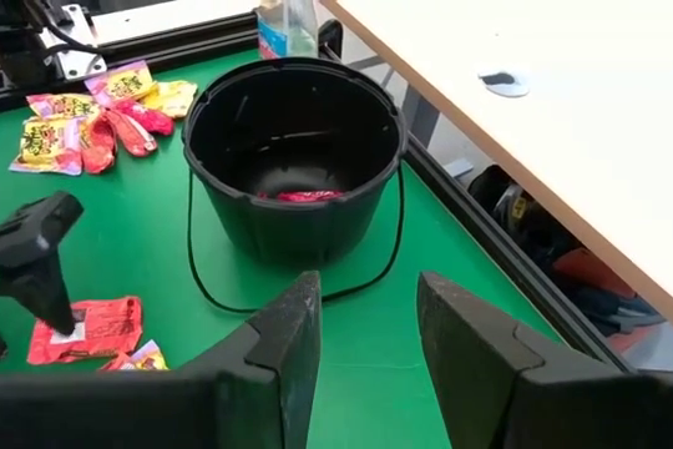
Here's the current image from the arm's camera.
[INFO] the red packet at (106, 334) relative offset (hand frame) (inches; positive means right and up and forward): (-8, -6, 7)
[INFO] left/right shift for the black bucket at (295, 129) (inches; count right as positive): -2
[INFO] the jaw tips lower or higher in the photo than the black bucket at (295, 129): lower
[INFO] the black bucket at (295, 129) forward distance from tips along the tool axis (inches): 13
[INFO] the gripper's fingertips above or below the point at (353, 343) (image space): above
